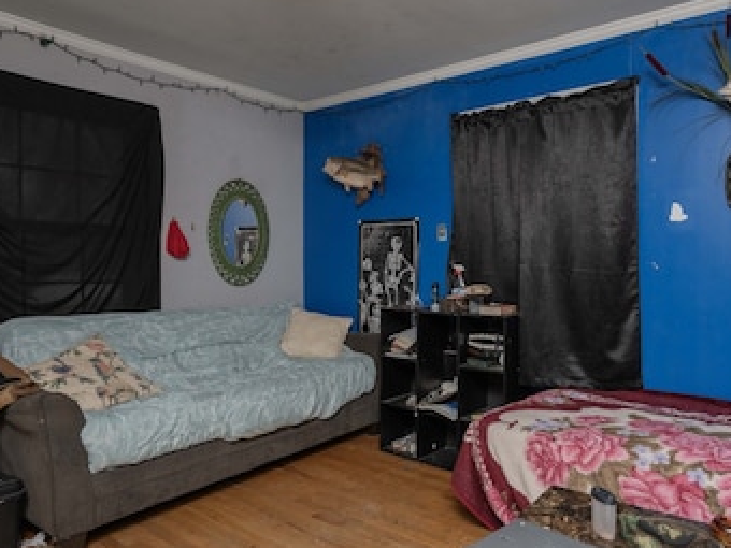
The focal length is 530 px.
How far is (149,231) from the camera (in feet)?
12.3

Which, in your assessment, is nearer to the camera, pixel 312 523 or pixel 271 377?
pixel 312 523

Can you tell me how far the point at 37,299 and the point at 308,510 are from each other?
78.7 inches

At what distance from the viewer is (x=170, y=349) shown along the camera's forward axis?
352cm

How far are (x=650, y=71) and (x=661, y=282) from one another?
1172mm

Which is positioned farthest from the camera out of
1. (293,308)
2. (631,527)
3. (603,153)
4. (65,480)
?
(293,308)

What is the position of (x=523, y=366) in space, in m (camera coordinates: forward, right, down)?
(3.21, 1.00, 0.57)

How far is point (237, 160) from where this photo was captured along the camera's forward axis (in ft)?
14.1

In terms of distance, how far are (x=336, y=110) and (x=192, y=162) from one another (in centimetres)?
122

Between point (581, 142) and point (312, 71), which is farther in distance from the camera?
point (312, 71)

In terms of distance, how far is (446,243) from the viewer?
373cm

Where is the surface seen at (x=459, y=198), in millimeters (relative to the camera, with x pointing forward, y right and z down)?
(3595, 663, -519)

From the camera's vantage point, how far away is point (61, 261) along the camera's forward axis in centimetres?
342

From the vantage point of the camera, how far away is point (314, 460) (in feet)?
11.1

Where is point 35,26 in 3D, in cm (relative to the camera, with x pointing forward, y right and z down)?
(331, -184, -141)

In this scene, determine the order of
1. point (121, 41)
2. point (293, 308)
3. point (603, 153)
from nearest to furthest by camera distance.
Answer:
point (603, 153)
point (121, 41)
point (293, 308)

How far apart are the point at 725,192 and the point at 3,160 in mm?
3872

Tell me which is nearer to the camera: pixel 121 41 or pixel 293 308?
pixel 121 41

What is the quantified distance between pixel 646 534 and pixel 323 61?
11.0 ft

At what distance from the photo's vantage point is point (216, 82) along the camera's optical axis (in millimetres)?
4133

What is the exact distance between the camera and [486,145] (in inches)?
136

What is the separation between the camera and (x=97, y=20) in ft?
10.5

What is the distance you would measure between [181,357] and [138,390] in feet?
1.87
